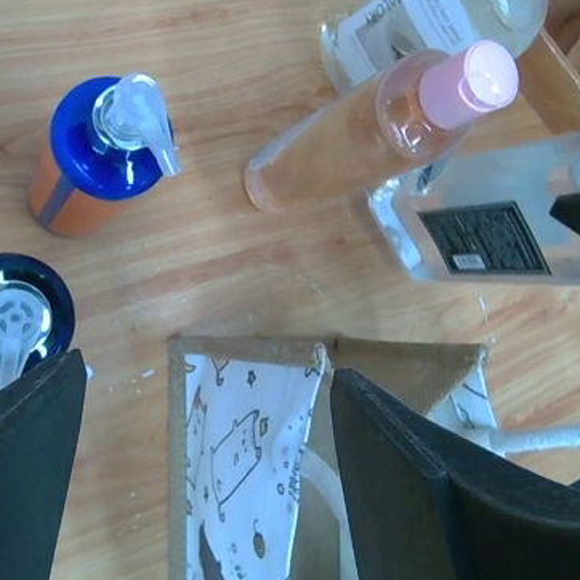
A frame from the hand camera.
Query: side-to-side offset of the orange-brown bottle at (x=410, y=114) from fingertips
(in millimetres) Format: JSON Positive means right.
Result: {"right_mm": 92}
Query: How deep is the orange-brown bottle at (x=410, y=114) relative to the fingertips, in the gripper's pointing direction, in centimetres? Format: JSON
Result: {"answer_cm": 17.4}
